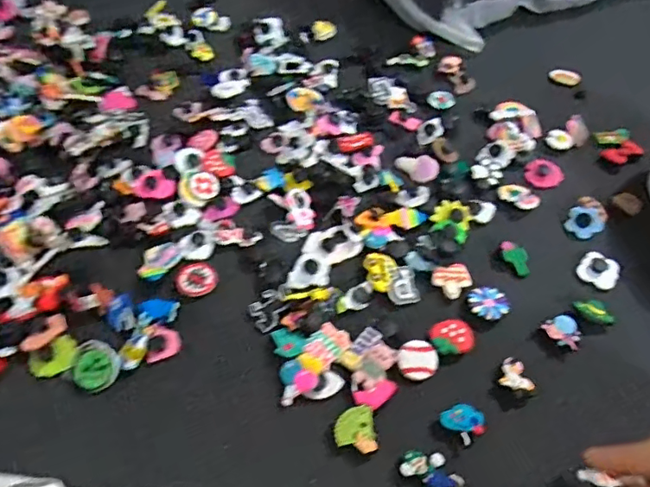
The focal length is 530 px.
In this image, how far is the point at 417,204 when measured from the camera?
1.303 feet

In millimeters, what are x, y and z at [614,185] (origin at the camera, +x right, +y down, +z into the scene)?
(225, -45, 406)

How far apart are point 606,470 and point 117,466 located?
25.5cm

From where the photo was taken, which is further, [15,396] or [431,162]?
[431,162]

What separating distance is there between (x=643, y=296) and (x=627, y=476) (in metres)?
0.143

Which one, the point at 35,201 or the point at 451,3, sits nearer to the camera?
the point at 35,201

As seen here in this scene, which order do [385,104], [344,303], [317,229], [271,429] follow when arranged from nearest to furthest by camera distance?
[271,429], [344,303], [317,229], [385,104]

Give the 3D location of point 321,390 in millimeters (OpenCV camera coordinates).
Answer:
(-2, 88, 317)

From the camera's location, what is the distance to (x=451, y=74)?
1.629 feet

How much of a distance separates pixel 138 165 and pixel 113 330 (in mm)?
152

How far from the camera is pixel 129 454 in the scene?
0.294m

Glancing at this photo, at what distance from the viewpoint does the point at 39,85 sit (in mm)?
490

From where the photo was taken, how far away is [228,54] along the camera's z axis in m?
0.537

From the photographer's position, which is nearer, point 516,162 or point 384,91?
point 516,162

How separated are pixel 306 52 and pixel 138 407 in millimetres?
370

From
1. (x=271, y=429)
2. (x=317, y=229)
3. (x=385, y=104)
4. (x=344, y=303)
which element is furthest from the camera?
(x=385, y=104)

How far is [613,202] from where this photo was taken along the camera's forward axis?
15.50 inches

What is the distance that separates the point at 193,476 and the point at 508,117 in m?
0.367

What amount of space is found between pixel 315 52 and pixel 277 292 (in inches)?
11.30

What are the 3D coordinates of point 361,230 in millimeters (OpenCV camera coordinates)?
(27, -9, 384)

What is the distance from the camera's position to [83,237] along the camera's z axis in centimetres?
39.1

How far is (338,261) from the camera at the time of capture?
373 mm

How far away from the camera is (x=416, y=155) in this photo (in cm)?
42.9
